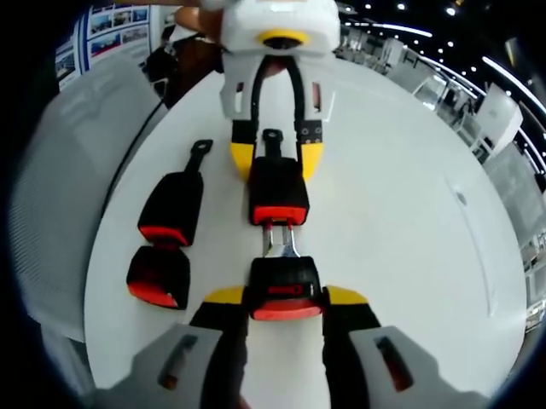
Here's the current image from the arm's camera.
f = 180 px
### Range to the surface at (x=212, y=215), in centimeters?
Around 16.8 cm.

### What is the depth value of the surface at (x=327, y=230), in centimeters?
About 17.0 cm from the camera.

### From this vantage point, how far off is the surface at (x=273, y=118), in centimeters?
The camera is 28.1 cm from the surface at (x=273, y=118).

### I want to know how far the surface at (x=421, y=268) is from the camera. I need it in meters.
It's about 0.151 m away.

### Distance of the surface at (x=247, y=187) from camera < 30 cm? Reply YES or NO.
YES

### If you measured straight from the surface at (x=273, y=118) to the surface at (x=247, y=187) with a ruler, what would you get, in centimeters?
Roughly 16.1 cm in a straight line.

